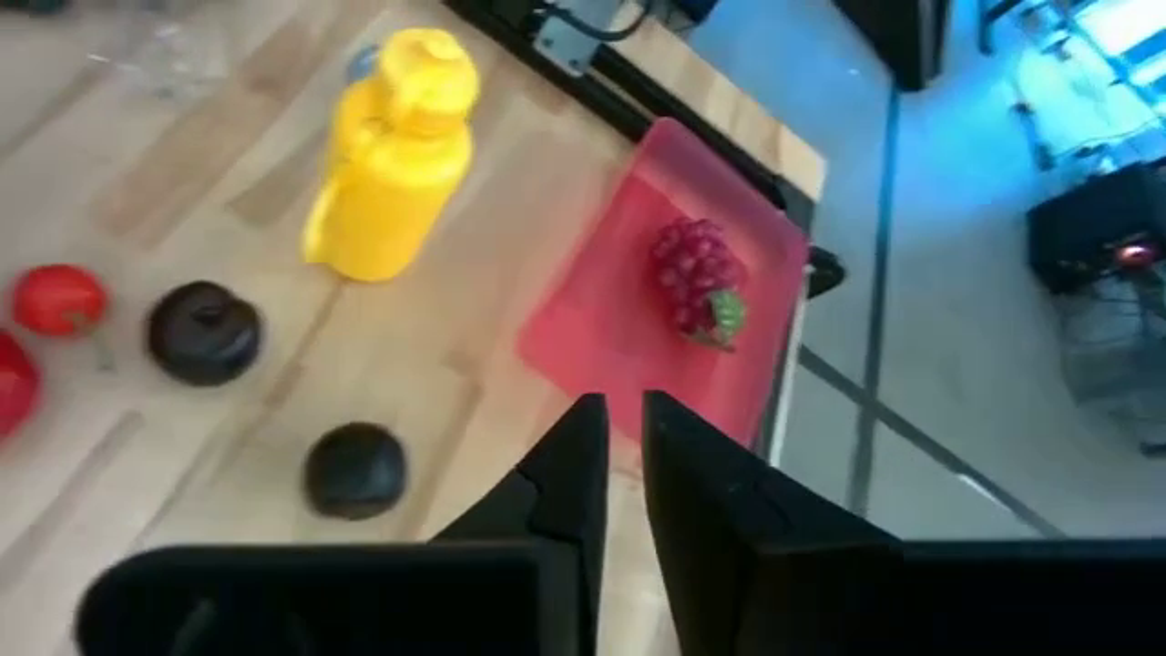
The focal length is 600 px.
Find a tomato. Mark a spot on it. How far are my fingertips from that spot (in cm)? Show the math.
Where the fingertips would meet: pixel (638, 425), depth ≈ 10.9 cm
Tomato: pixel (59, 294), depth ≈ 29.9 cm
Ahead = object depth − fingertip depth = 29.9 − 10.9 = 19.0 cm
Right of the fingertips ≈ -27.6 cm
Down from the fingertips ≈ -3.3 cm
Distance = √(ahead² + right² + down²) = √(19.0² + (-27.6)² + (-3.3)²) = 33.7 cm
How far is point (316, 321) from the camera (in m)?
0.39
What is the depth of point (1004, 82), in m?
3.74
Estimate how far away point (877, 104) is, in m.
2.79
